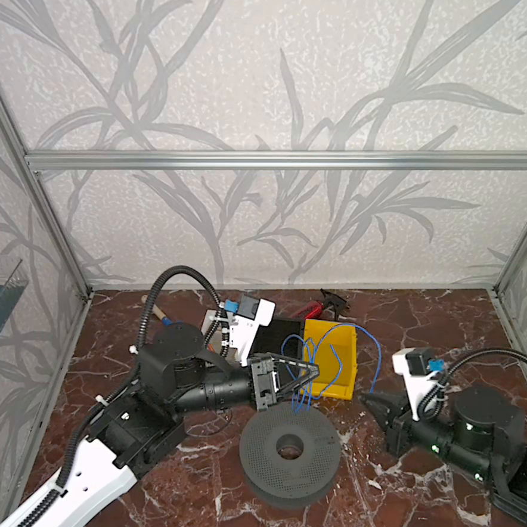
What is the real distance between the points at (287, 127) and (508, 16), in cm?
43.7
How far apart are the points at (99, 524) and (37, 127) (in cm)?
81.9
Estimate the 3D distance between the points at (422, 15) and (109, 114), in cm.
62.8
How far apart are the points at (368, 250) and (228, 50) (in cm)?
59.4
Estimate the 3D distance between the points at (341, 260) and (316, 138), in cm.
36.3
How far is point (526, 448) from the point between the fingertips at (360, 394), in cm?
22.7
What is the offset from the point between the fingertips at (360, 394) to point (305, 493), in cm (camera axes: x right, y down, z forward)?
-7.6, 20.3, 13.3
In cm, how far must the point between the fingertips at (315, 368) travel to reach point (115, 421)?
26.2
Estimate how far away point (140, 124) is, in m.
0.923
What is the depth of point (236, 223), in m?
1.120
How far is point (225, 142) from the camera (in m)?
0.958
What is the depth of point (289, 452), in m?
0.926
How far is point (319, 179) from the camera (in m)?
1.033
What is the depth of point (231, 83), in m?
0.867
